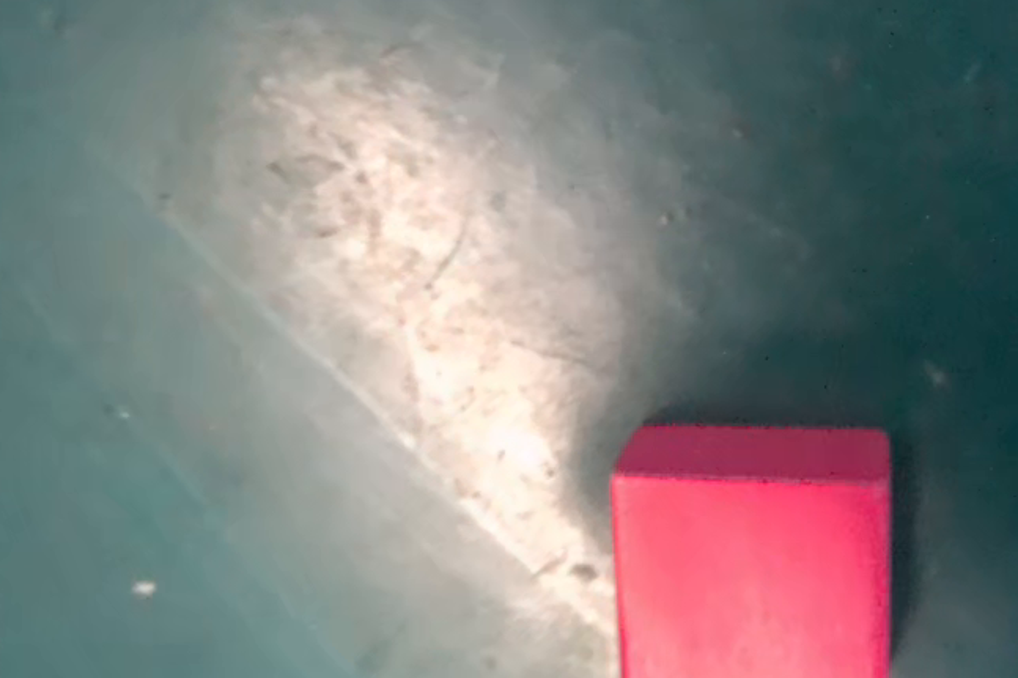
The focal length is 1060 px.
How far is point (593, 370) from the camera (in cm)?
12.9
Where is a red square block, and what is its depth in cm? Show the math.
Location: (752, 593)
Opposite edges: (615, 590), (894, 595)
Apparent size = √((894 − 615)² + (595 − 590)²) = 279 px
Physical size ≈ 3.0 cm
Distance from the camera = focal length × physical size ÷ apparent size = 1060 × 3.0 ÷ 279 = 11.4 cm
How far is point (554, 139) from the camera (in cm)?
12.4
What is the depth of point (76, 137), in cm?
13.6
